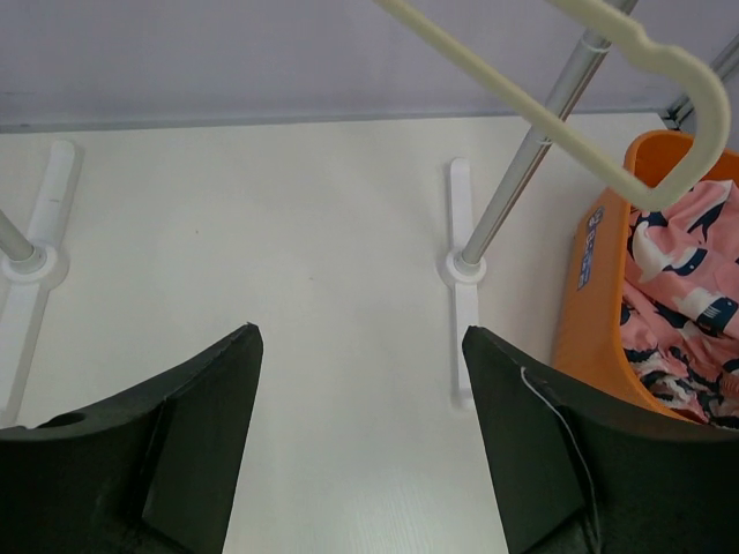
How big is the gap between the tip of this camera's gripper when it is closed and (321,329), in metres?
0.399

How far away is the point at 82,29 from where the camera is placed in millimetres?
535

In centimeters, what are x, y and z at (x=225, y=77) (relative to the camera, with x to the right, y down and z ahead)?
(-20.6, -28.8, 63.2)

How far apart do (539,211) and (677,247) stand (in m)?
0.199

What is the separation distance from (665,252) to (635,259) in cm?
4.3

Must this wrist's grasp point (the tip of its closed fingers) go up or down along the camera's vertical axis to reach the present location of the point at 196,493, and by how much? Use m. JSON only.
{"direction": "down", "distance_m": 0.025}

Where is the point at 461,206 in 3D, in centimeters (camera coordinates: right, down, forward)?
(12.8, -10.7, 63.8)

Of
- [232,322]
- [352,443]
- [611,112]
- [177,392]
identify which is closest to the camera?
[177,392]

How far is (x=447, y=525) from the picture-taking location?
462mm

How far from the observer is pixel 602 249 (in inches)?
20.17

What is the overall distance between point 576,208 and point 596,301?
0.275m

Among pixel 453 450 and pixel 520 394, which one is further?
pixel 453 450

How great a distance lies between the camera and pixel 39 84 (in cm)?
58.6

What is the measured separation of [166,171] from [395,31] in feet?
1.214

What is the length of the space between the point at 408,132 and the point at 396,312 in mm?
318

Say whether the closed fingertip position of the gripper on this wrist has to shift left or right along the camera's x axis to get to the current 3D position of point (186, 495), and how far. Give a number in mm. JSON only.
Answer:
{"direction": "left", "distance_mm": 34}

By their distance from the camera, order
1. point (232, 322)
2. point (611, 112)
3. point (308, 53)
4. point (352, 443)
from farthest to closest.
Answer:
1. point (611, 112)
2. point (308, 53)
3. point (232, 322)
4. point (352, 443)

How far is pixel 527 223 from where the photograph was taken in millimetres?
666

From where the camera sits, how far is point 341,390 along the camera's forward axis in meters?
0.511

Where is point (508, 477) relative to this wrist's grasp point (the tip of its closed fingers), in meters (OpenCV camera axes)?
(0.035, 0.028, -0.042)

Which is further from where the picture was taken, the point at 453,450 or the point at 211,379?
the point at 453,450

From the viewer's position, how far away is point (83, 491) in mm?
57

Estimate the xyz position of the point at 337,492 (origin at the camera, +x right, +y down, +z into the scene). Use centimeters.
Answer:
(-3.5, 21.8, 46.2)

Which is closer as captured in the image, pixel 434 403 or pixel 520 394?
pixel 520 394

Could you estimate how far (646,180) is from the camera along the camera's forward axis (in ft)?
1.995

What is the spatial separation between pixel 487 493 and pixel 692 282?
1.073 feet

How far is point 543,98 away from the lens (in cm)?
78.8
